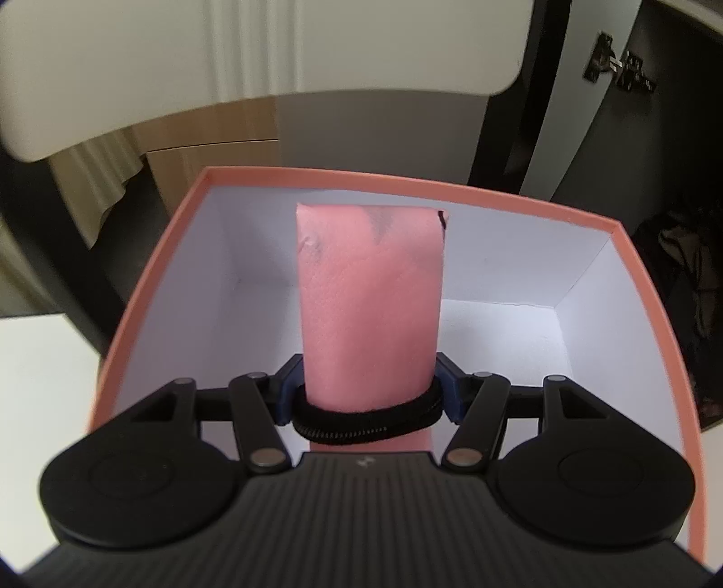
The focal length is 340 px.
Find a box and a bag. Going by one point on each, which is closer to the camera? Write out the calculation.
Box: pixel (633, 253), depth ~ 18.7 cm
Bag: pixel (368, 290), depth ~ 9.2 cm
Depths: 9.2 < 18.7
Closer to the camera: bag
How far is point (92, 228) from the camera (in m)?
0.543
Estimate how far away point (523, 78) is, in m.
0.155
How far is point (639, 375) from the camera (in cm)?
16.8
